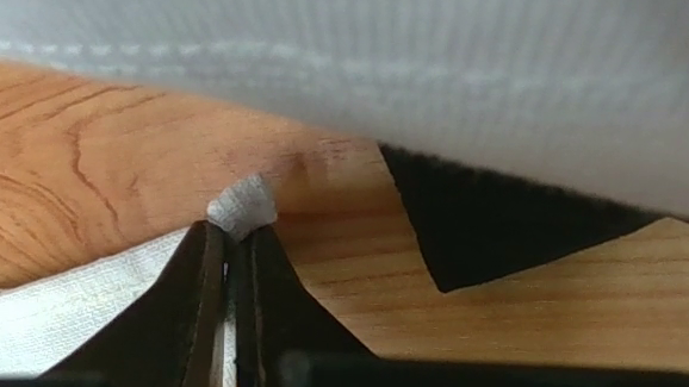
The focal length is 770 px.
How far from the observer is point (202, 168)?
15.7 centimetres

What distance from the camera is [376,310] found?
149 millimetres

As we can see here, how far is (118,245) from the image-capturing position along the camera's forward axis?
0.169 m

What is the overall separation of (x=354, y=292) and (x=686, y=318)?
5.5 centimetres

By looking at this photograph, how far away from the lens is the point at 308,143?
0.485 ft

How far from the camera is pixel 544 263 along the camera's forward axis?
0.435ft

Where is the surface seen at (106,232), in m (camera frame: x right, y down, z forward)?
(-0.054, 0.009, 0.169)

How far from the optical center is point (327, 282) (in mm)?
152

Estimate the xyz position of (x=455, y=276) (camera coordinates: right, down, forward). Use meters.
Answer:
(0.019, 0.014, 0.137)

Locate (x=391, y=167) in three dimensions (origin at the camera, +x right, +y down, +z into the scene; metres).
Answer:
(0.008, -0.005, 0.139)

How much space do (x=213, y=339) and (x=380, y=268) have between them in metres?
0.054

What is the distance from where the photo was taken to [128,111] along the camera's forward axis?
16.2cm

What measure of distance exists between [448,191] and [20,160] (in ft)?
0.338

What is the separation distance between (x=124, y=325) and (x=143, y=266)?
3.01 inches

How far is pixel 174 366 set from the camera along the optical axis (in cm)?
8.0

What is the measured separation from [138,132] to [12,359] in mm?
72

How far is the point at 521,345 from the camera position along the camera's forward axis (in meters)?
0.141

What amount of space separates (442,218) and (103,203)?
0.078 m
